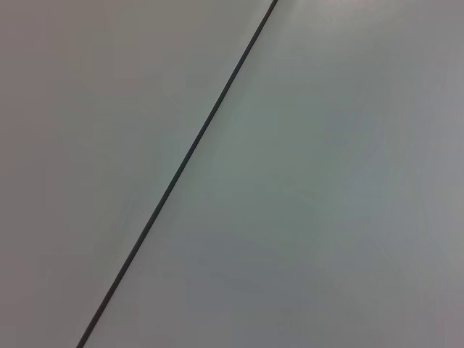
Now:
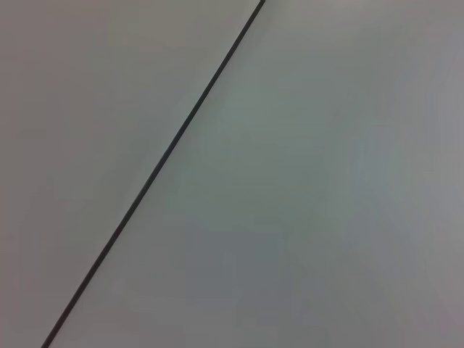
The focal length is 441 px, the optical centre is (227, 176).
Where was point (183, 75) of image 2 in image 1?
[170, 132]
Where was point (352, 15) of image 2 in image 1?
[330, 67]
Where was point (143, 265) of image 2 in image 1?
[137, 327]
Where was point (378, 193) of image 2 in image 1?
[365, 240]
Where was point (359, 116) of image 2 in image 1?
[342, 165]
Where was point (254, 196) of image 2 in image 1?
[244, 249]
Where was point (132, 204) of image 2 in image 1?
[123, 264]
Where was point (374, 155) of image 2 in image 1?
[359, 203]
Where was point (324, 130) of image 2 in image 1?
[309, 180]
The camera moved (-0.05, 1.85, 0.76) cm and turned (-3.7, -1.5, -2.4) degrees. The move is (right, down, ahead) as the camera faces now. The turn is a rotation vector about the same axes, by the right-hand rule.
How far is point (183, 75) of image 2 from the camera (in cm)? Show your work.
In image 1: (170, 132)
Lens distortion: small
With the camera's turn undone = (170, 132) rotated by (3.7, 1.5, 2.4) degrees = (184, 101)
Disparity in y = 101 - 75 = 26 px
Pixels from centre = 101 - 176 = -75 px
Depth = (focal length * move down - pixels from centre * move ahead) / disparity = (441 * 1.85 - (-75) * 0.76) / 26 = (815.85 - (-57)) / 26 = 872.85 / 26 = 33.6 cm
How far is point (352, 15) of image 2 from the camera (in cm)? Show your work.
In image 1: (330, 67)
Lens distortion: small
With the camera's turn undone = (330, 67) rotated by (3.7, 1.5, 2.4) degrees = (349, 40)
Disparity in y = 40 - 15 = 25 px
Pixels from centre = 40 - 176 = -136 px
Depth = (focal length * move down - pixels from centre * move ahead) / disparity = (441 * 1.85 - (-136) * 0.76) / 25 = (815.85 - (-103.36)) / 25 = 919.21 / 25 = 36.8 cm
